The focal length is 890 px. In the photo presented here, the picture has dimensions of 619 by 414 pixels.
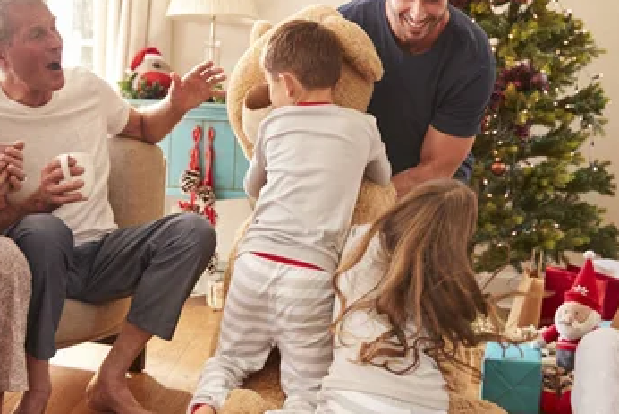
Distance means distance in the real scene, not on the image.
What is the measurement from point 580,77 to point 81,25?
263cm

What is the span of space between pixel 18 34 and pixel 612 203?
315 cm

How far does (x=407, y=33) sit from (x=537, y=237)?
1.59 metres

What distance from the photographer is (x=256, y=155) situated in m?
2.03

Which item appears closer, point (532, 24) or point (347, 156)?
point (347, 156)

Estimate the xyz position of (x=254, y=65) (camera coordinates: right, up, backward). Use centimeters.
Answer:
(-13, 35, -219)

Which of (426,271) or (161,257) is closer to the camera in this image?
(426,271)

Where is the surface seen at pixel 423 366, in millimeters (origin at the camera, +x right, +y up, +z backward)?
(217, -304, -1680)

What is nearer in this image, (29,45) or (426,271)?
(426,271)

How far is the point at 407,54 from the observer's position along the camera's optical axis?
90.9 inches

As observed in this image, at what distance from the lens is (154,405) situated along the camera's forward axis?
7.91ft

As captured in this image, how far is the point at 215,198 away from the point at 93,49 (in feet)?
4.03

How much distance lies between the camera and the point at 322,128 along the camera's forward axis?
193 centimetres

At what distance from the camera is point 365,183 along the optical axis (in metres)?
2.08

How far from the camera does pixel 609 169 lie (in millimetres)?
4298

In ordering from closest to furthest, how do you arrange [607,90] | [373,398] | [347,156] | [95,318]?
[373,398] < [347,156] < [95,318] < [607,90]

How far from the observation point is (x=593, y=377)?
1.62 meters

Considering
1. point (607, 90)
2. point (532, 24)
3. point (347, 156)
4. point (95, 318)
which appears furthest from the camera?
point (607, 90)

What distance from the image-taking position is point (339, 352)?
5.67 feet

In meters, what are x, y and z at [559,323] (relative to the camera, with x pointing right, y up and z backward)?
(0.70, -0.33, -2.45)

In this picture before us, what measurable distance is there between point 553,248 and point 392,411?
209 cm

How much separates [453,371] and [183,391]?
0.94 metres

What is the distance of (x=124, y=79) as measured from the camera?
13.9 feet
